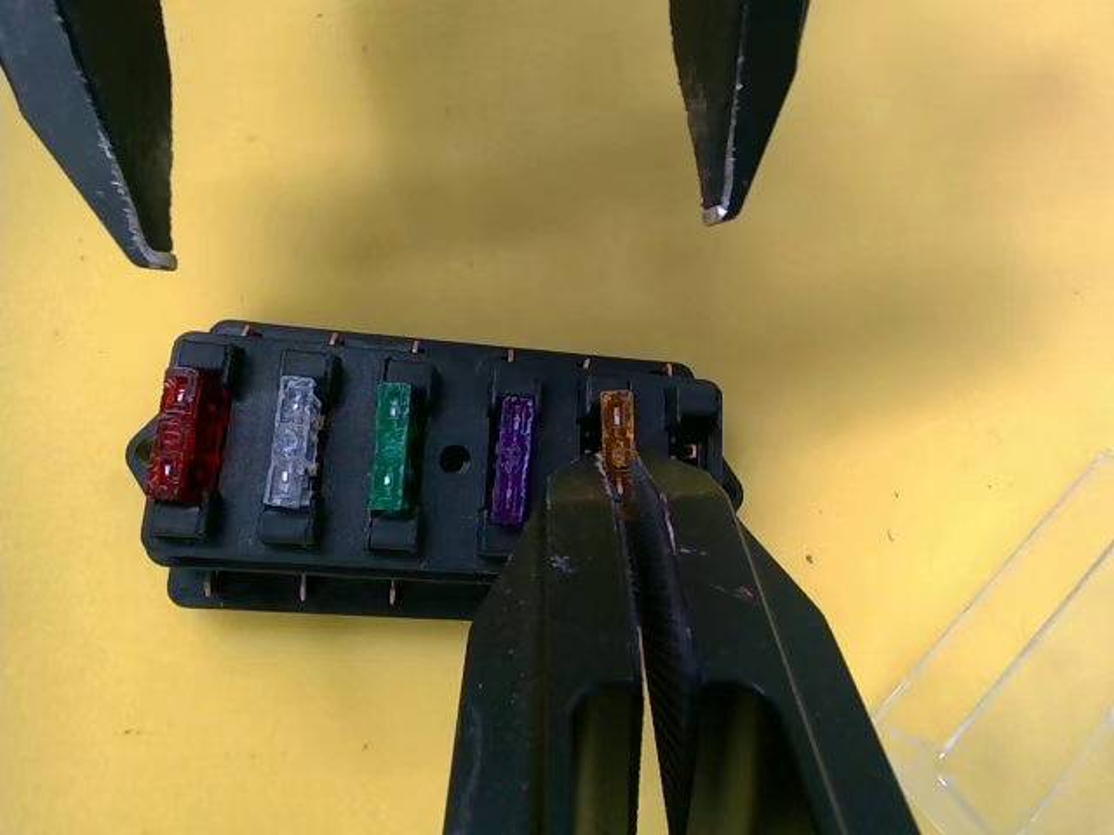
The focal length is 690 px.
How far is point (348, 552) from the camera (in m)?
0.111
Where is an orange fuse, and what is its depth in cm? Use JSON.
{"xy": [617, 420], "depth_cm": 10.1}
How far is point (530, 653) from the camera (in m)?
0.060
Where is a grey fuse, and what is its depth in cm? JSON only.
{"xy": [296, 444], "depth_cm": 11.0}
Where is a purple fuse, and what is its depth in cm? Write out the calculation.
Pixel: (514, 460)
Endpoints: (507, 526), (518, 398)
Size in the image = sqrt((518 - 507)^2 + (526 - 398)^2) = 128 px
True size: about 2.2 cm
Depth = focal length * true size / size in the image = 690 * 2.2 / 128 = 11.9 cm
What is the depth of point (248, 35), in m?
0.154
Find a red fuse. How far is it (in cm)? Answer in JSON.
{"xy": [180, 434], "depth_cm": 10.5}
